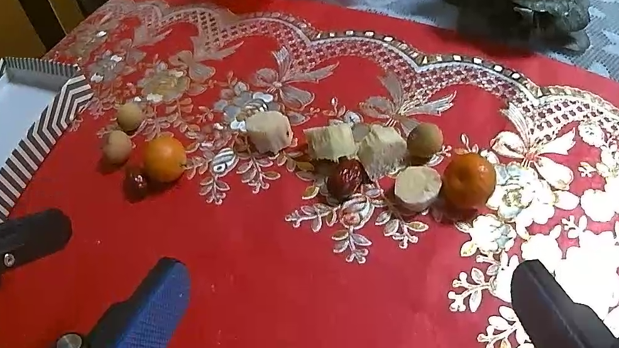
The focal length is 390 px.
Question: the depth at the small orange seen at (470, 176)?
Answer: 22.6 cm or so.

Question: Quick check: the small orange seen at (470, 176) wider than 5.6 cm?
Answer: no

